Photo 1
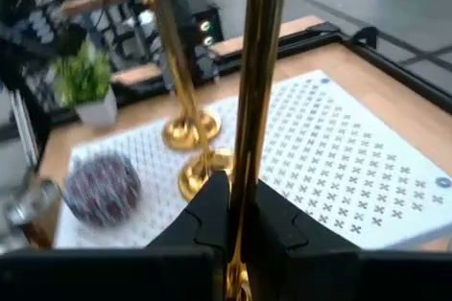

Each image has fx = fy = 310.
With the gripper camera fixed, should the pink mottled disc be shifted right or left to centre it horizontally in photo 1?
Right

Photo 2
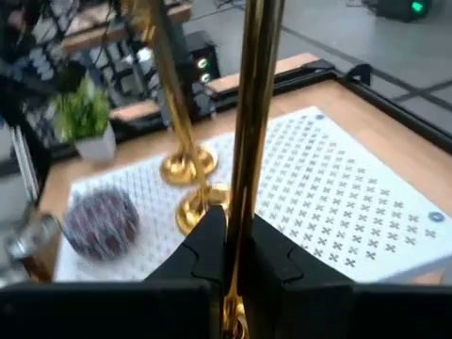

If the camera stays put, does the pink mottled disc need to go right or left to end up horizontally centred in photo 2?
Right

